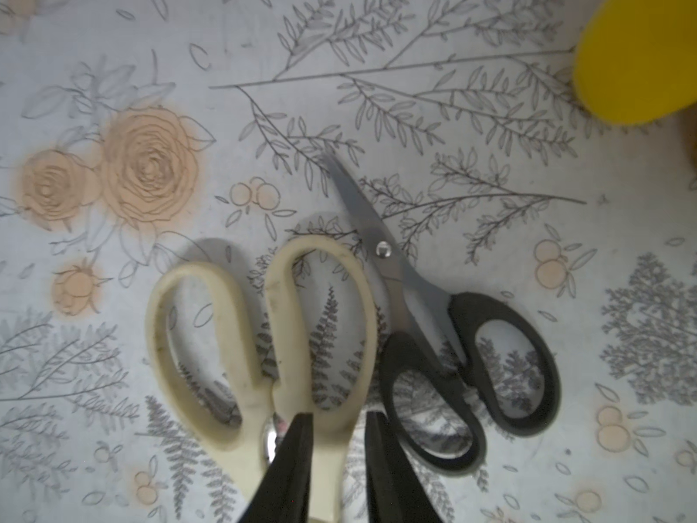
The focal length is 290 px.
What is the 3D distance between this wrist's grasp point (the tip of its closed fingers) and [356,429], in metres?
0.021

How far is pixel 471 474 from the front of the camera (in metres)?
0.111

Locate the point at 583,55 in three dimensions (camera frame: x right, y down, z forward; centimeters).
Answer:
(7.1, -5.8, 9.1)

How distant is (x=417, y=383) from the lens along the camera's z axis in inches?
4.35

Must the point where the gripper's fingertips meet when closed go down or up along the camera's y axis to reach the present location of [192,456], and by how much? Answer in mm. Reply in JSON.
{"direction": "down", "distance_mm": 23}

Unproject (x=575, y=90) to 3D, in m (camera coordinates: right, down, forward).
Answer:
(0.076, -0.053, 0.101)

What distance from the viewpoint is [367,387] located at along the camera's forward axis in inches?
4.13

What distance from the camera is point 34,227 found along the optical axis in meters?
0.113

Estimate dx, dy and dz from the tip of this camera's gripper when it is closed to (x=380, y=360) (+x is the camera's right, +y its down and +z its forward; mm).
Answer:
(14, -17, 14)

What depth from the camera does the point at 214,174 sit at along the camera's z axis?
4.28 inches

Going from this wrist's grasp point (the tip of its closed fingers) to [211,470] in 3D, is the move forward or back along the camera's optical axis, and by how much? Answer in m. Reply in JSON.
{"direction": "forward", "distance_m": 0.021}

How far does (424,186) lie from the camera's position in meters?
0.106

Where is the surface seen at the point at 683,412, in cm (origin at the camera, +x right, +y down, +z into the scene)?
(11.7, 4.9, 10.6)

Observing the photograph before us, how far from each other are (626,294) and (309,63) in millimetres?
134

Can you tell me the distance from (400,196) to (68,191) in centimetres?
13.0

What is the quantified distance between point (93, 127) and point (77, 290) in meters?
0.060

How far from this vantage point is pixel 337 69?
0.104 meters

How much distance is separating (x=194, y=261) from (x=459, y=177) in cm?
10.2

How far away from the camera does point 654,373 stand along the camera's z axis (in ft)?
0.348

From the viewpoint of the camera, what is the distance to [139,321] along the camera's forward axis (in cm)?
11.4

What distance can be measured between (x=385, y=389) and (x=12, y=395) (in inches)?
6.16

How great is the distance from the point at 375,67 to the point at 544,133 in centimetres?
6.2
